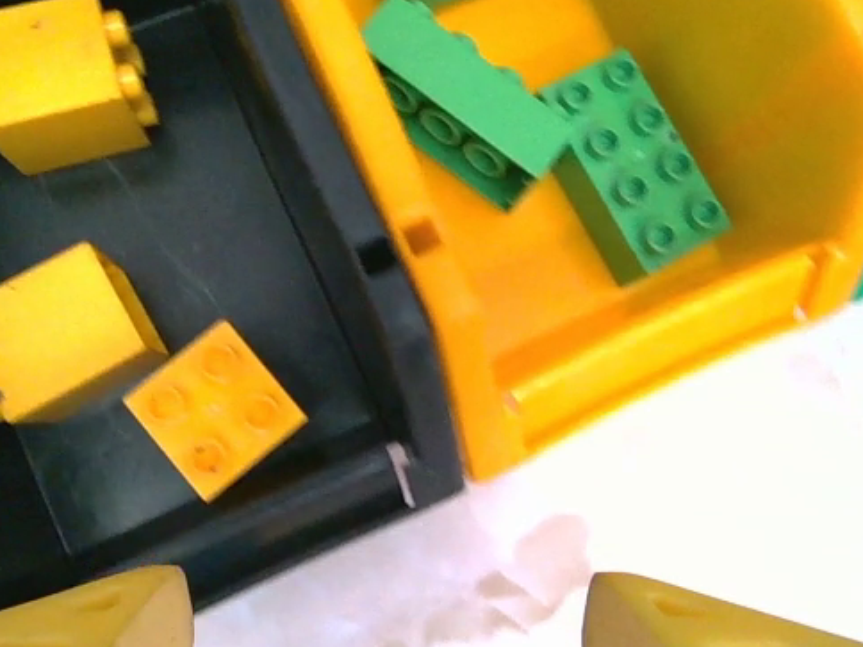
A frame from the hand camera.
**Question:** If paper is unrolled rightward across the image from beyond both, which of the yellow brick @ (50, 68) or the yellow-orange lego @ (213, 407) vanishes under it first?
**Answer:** the yellow brick

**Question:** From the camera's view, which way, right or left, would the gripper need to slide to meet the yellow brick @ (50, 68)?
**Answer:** left

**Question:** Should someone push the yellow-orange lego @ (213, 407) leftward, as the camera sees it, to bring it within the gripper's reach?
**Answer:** no

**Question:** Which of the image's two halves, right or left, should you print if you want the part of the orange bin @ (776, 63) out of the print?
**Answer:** left

